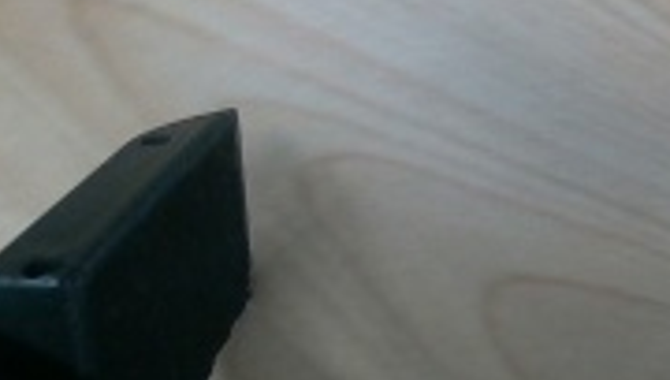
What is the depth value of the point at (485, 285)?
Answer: The depth is 102 millimetres.
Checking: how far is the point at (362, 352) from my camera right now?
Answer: Maybe 102 millimetres.
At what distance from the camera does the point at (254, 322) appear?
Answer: Estimated at 106 millimetres.
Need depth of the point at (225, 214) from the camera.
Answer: Somewhere near 88 millimetres.
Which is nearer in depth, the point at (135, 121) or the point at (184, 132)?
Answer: Going with the point at (184, 132).
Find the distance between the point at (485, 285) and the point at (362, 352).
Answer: Somewhere around 17 millimetres.
